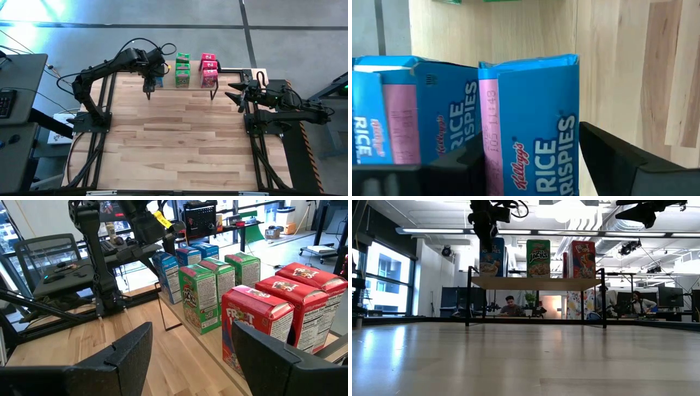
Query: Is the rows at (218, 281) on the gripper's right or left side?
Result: right
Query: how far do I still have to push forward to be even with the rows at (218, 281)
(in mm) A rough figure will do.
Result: 212 millimeters
